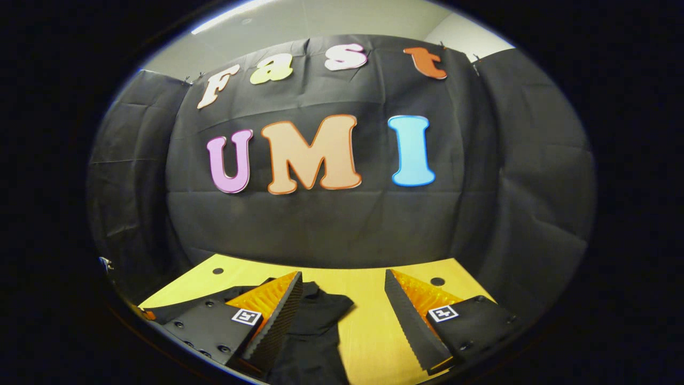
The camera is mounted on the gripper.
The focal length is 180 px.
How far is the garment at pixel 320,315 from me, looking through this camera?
about 36.9 cm
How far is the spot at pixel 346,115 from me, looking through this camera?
about 56.8 cm
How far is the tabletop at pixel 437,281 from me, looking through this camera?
about 48.1 cm
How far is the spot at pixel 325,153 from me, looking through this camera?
about 60.8 cm
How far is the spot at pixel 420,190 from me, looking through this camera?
about 59.5 cm
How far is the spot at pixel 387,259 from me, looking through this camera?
about 66.1 cm
